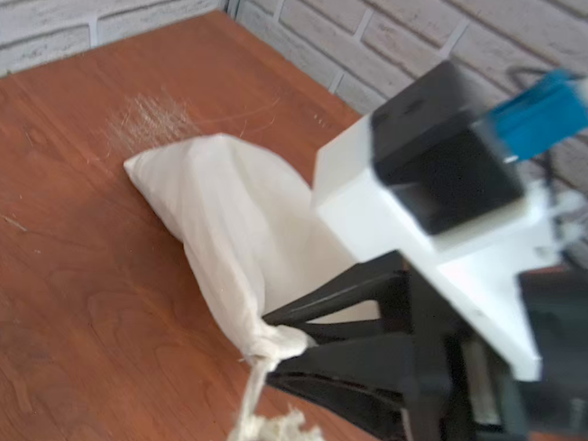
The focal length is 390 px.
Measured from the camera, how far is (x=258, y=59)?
24.17 inches

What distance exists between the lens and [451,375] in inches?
6.48

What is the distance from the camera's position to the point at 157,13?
22.70 inches

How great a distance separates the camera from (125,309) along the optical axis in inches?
12.39

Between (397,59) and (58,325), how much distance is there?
0.571 m

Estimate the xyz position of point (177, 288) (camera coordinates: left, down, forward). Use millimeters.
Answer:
(109, 60, 345)

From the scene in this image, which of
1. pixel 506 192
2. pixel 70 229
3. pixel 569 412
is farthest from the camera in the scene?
pixel 70 229

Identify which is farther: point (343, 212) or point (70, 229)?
point (70, 229)

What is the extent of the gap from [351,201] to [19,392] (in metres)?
0.279

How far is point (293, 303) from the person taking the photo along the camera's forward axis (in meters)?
0.211

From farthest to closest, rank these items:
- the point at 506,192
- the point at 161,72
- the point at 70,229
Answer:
1. the point at 161,72
2. the point at 70,229
3. the point at 506,192

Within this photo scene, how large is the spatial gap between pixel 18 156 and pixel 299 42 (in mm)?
503

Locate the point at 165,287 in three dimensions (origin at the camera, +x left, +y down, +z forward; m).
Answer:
(0.119, 0.059, 0.342)

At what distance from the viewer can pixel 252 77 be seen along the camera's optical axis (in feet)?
1.910

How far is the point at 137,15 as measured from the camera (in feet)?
1.791

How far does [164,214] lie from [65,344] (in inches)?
5.41

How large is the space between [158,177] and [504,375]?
29.5 cm

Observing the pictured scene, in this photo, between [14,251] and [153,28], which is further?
[153,28]

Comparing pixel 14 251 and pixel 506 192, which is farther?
pixel 14 251

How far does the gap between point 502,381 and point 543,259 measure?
4.6 cm

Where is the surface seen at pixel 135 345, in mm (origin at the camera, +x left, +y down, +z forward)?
(132, 98, 301)

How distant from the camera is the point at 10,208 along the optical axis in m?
0.324

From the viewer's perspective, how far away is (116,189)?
382mm
